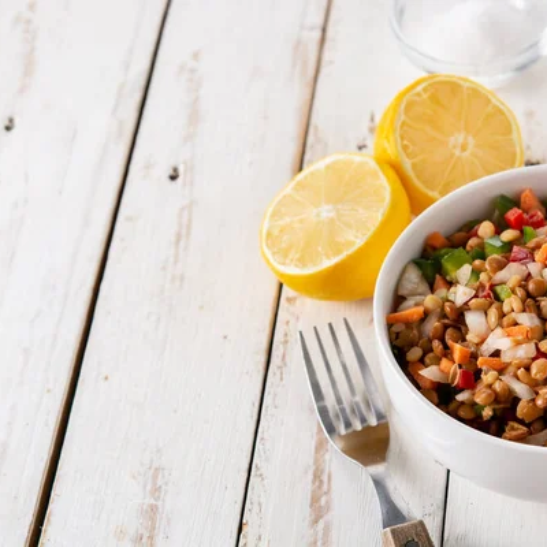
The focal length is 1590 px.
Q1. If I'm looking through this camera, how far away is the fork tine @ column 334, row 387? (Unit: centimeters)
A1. approximately 60 cm

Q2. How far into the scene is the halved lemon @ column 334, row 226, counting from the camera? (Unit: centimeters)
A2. approximately 62 cm

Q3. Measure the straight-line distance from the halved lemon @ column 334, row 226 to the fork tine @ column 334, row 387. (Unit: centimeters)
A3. approximately 7 cm

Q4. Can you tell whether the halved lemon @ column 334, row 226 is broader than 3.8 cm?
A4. yep

